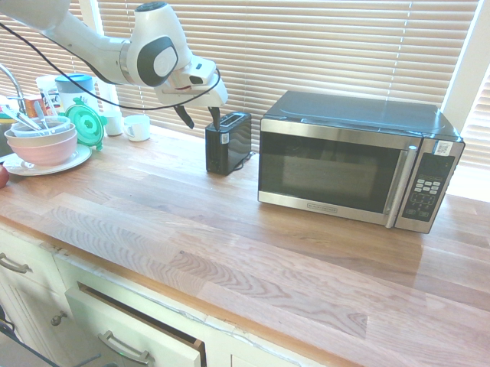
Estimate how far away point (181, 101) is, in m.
0.792
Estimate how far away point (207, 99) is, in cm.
75.8
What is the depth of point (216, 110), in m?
0.798
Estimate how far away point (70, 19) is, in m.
0.544
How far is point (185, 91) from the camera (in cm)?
76.2
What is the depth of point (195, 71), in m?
0.693
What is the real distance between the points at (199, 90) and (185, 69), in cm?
6.7
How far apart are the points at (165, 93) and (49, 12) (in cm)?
37.4
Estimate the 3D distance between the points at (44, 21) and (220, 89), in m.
0.374
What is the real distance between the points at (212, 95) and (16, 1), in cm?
41.4
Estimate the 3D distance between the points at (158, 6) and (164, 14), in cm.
1.8
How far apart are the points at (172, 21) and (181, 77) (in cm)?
11.6
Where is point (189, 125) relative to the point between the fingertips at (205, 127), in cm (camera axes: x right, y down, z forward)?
-4.7, -0.5, 0.1
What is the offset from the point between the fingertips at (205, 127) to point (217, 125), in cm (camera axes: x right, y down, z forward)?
3.9, 0.3, -3.8
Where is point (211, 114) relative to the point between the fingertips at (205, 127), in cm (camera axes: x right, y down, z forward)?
2.5, -2.2, -6.9
